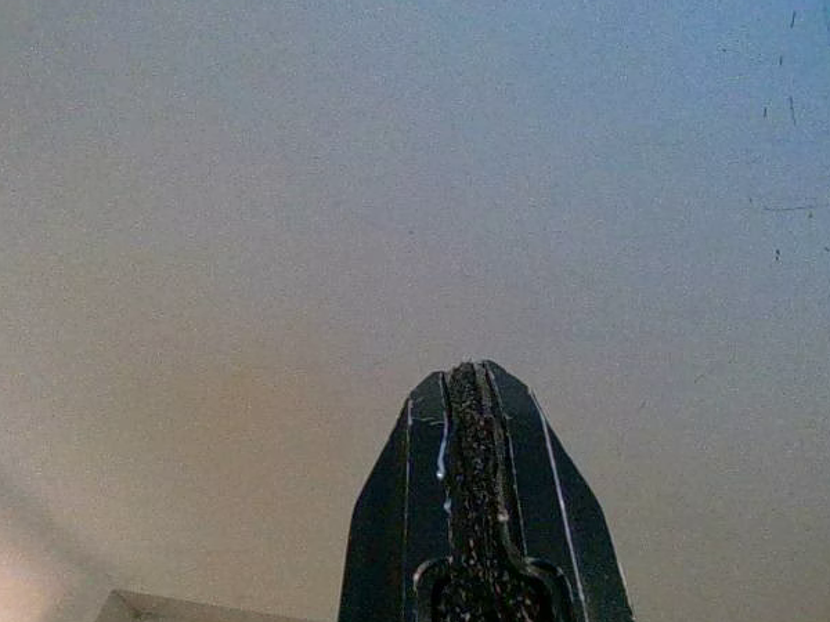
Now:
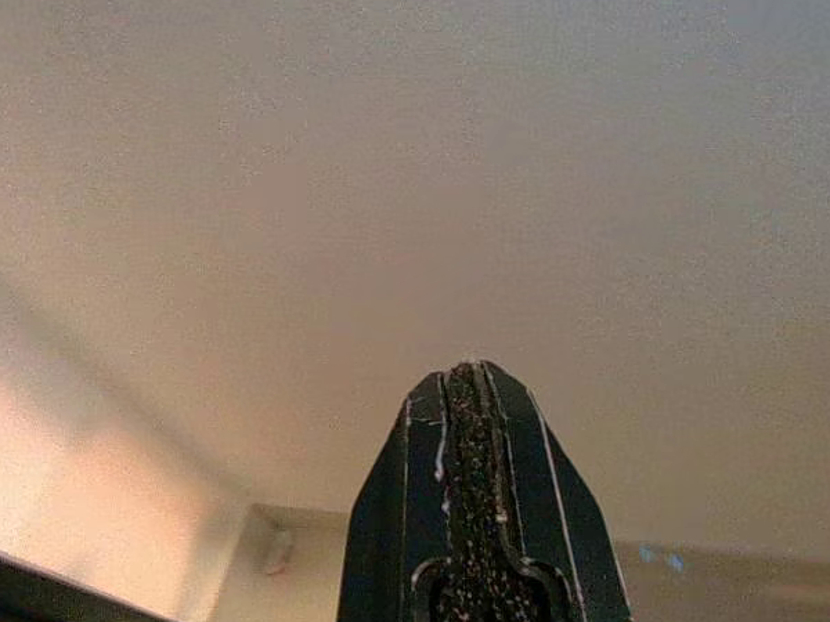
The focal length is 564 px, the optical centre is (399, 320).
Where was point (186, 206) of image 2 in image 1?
[95, 307]
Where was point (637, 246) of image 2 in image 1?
hidden
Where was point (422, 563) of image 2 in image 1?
on the gripper
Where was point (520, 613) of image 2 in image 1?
on the gripper
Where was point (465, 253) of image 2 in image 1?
[375, 393]
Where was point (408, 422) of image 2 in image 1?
on the gripper
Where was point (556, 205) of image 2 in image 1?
hidden
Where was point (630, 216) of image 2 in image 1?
hidden
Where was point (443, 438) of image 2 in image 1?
on the gripper
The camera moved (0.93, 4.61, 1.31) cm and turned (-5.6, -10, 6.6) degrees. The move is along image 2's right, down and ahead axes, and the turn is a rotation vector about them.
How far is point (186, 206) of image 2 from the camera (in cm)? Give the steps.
Same point in image 1: (95, 307)
Lens distortion: small
Corrected for the turn = (95, 307) rotated by (5.6, 10, -6.6) degrees = (209, 282)
Disparity in y = 282 - 206 = 76 px
Pixels from centre = 282 - 320 = -38 px
Depth = (focal length · move down - pixels from centre · move ahead) / disparity = (564 · 4.61 - (-38) · 1.31) / 76 = (2600.04 - (-49.78)) / 76 = 2649.82 / 76 = 34.9 cm
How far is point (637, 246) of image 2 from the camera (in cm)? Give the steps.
Same point in image 1: hidden, so can't triangulate
Depth ≈ 28.5 cm
